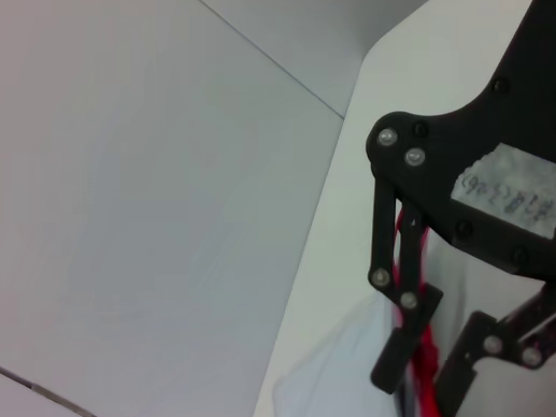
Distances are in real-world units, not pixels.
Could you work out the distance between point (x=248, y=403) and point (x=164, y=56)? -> About 12.5in.
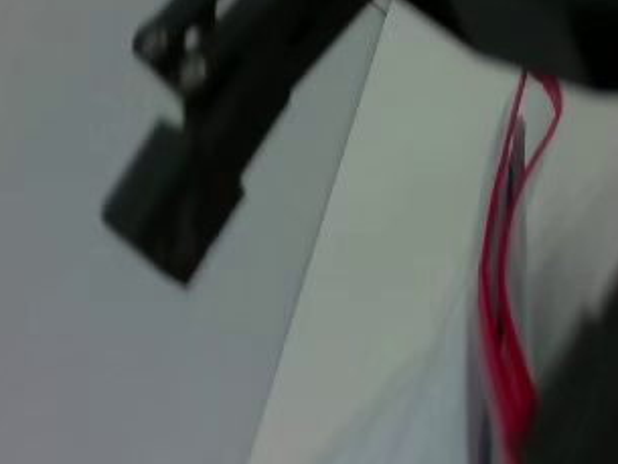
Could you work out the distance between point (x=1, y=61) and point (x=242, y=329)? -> About 6.6in.
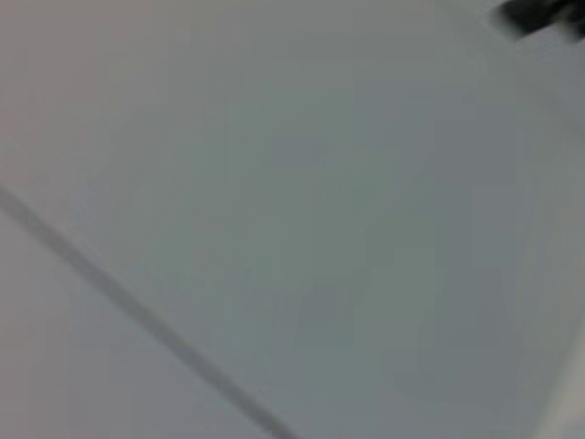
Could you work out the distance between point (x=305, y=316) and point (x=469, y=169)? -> About 8.4in.
